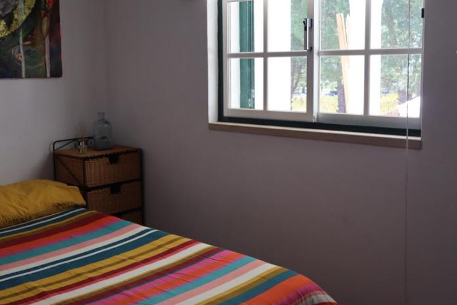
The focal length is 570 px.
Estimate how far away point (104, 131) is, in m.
3.65
